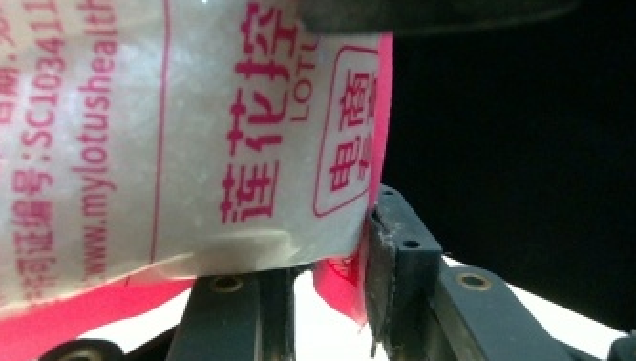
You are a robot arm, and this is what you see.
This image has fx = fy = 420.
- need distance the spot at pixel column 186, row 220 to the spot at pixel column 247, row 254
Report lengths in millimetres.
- 13 millimetres
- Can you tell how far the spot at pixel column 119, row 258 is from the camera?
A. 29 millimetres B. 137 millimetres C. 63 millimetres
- C
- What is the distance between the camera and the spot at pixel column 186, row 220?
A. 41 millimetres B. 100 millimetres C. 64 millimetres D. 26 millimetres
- C
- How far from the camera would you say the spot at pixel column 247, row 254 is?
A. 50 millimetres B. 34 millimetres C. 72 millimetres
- C
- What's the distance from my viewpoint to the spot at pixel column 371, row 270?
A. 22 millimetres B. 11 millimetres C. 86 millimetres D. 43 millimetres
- C
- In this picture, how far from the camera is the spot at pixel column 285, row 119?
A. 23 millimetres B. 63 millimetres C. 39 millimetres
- B
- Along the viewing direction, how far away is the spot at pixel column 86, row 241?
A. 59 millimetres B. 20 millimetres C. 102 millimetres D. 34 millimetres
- A
